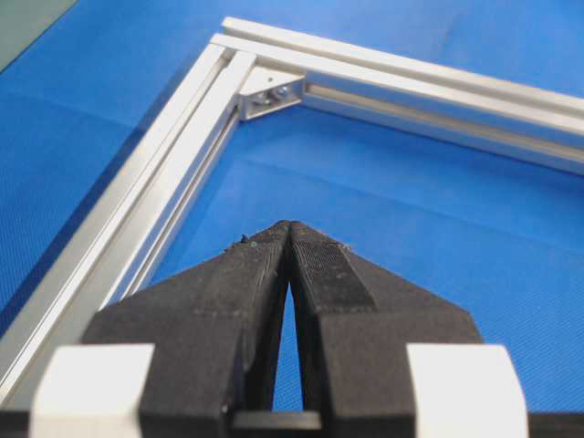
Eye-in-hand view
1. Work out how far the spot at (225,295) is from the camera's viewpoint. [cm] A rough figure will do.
~8 centimeters
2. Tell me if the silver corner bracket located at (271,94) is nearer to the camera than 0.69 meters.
Yes
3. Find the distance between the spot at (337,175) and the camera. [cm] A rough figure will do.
~31 centimeters
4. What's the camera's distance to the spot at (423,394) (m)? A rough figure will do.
~0.06 meters
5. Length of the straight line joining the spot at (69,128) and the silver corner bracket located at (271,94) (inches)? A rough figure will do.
~4 inches
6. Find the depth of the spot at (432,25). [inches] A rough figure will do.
~16 inches
